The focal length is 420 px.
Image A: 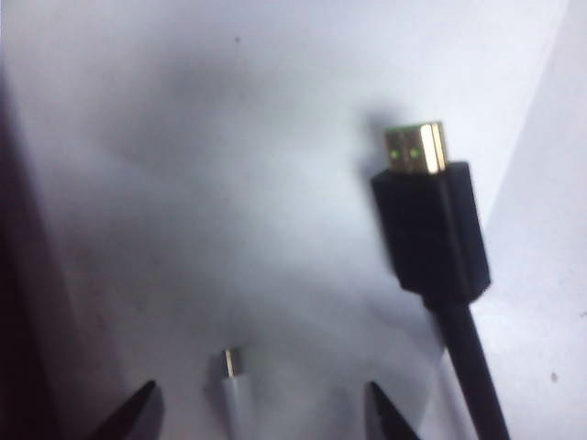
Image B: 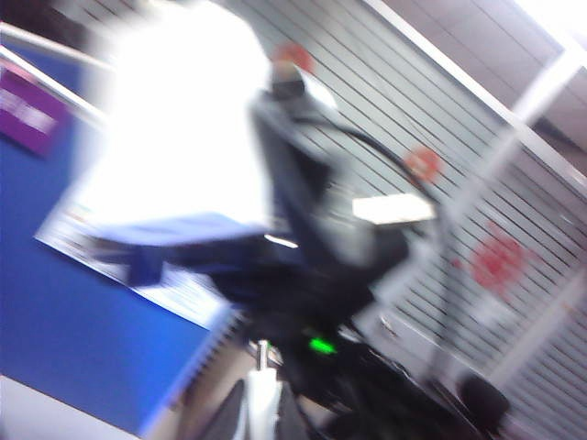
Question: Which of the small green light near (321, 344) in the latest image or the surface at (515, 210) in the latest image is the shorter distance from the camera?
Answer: Measured from the camera, the closer of the small green light near (321, 344) in the latest image and the surface at (515, 210) in the latest image is the small green light near (321, 344) in the latest image.

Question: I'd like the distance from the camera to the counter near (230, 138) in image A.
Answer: The distance between the lens and the counter near (230, 138) in image A is 11.0 cm.

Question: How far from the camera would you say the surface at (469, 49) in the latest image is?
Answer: The distance between the lens and the surface at (469, 49) in the latest image is 233.1 cm.

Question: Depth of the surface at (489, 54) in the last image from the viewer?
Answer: The depth at the surface at (489, 54) in the last image is 234.8 cm.

